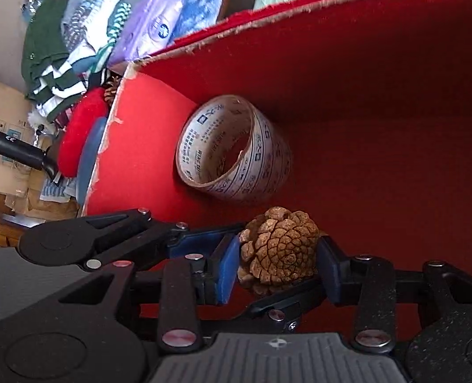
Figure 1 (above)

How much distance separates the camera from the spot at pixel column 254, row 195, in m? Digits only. 0.267
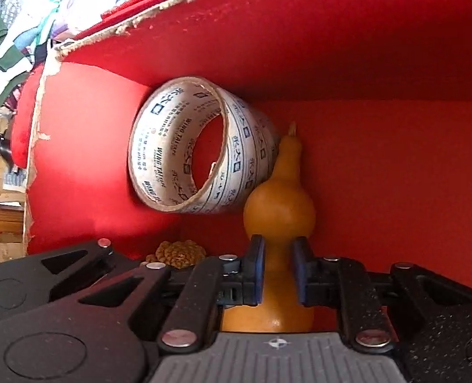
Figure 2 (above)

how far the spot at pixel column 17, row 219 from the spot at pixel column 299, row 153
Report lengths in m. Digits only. 2.466
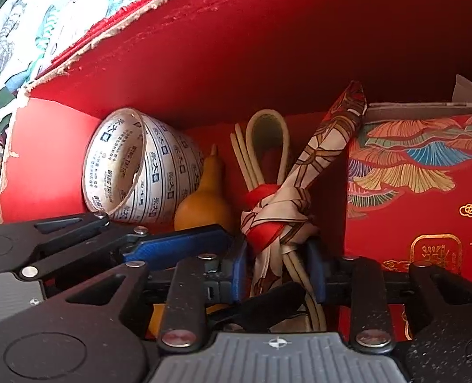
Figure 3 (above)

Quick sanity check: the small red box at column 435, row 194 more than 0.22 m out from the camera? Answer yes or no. no
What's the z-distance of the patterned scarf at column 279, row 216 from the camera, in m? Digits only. 0.128
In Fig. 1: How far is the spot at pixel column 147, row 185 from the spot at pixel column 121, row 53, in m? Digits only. 0.336
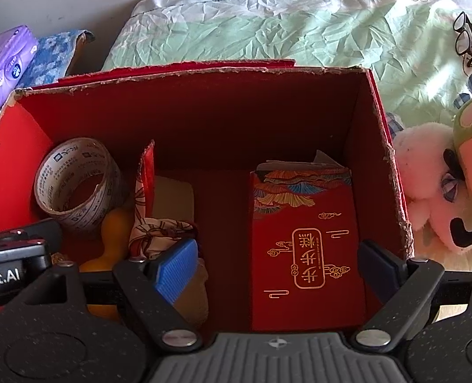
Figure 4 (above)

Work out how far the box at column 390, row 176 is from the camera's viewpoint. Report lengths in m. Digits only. 0.161
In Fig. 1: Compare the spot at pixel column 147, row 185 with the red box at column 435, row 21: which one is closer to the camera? red box at column 435, row 21
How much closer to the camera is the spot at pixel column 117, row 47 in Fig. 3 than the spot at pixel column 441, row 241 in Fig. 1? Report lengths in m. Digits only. 0.043
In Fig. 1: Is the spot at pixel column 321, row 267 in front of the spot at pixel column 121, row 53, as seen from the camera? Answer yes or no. yes
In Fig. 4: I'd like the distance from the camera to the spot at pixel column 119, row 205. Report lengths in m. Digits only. 0.288
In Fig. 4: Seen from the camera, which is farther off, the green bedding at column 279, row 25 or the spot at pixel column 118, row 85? green bedding at column 279, row 25
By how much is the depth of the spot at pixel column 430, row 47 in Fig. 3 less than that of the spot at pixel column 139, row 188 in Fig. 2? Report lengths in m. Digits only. 0.104
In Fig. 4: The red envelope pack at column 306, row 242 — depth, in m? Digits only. 0.237
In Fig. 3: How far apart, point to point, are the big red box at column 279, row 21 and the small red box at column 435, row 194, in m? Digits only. 0.094
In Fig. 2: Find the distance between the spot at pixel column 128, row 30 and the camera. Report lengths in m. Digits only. 0.132
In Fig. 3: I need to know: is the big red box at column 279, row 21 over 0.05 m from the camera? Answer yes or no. yes
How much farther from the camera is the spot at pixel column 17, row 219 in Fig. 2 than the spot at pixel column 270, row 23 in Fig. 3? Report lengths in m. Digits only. 1.904
